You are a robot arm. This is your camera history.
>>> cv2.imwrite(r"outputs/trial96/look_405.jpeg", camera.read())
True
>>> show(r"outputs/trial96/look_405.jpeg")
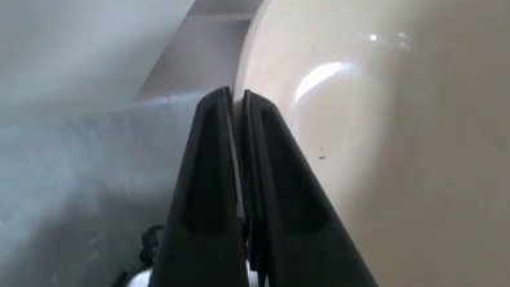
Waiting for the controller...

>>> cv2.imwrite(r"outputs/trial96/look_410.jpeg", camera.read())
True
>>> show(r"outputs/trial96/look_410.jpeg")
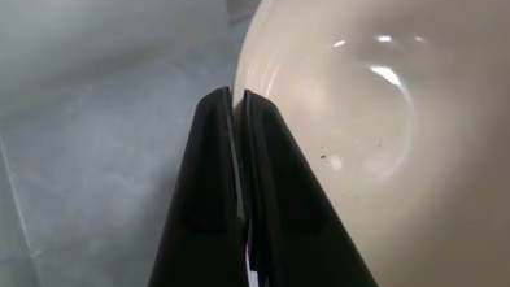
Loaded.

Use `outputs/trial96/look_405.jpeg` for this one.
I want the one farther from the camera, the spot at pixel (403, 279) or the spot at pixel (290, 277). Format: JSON {"answer": "spot at pixel (403, 279)"}
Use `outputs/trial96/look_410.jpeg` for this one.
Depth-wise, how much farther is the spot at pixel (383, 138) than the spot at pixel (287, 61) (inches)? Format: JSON {"answer_in": 1.0}
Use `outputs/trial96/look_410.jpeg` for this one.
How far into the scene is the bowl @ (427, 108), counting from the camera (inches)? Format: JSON {"answer_in": 7.4}
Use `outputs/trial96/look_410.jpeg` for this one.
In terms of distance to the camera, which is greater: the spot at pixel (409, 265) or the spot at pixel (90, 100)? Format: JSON {"answer": "spot at pixel (90, 100)"}
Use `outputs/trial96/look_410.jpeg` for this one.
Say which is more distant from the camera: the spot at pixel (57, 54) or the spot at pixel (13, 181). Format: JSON {"answer": "spot at pixel (13, 181)"}
